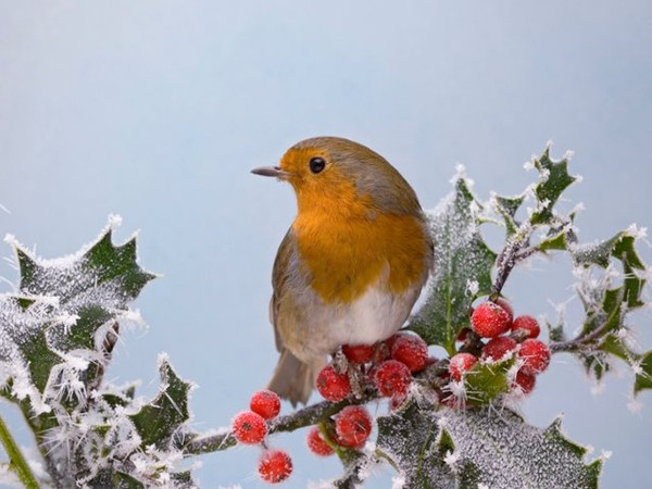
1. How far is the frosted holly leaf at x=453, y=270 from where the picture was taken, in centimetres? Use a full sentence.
Along the camera's viewing axis, the frosted holly leaf at x=453, y=270 is 47.7 cm out.
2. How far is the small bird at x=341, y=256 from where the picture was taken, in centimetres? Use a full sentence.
Along the camera's viewing axis, the small bird at x=341, y=256 is 50.2 cm out.
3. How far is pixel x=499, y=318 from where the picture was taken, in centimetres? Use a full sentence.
Along the camera's viewing axis, pixel x=499, y=318 is 43.0 cm out.
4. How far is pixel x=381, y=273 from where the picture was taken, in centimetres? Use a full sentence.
Along the camera's viewing axis, pixel x=381, y=273 is 49.8 cm out.
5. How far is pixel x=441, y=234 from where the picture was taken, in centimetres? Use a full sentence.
Along the camera's viewing axis, pixel x=441, y=234 is 49.0 cm out.
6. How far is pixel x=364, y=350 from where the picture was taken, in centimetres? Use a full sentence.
Along the camera's viewing axis, pixel x=364, y=350 is 48.2 cm out.
